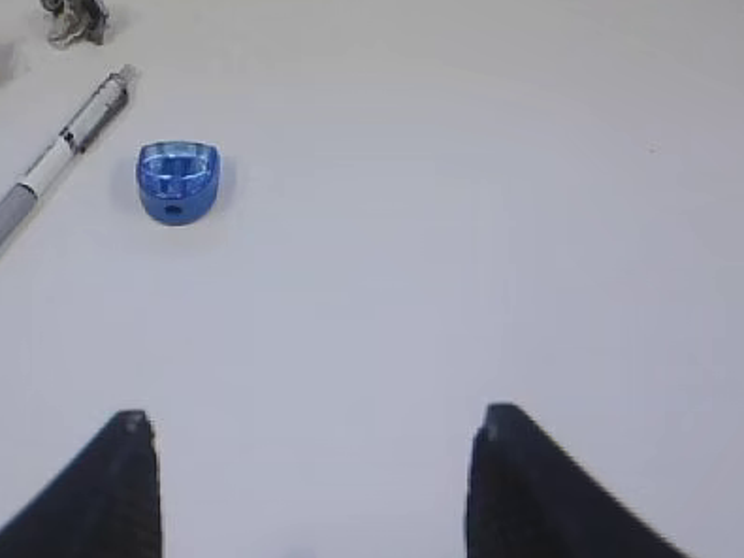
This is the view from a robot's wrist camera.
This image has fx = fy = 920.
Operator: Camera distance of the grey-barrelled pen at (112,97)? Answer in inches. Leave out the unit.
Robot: 18.3
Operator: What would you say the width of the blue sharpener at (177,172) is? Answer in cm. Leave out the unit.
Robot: 3.5
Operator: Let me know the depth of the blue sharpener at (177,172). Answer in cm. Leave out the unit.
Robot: 42.6
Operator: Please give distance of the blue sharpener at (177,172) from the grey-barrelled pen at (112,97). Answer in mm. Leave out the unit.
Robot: 68
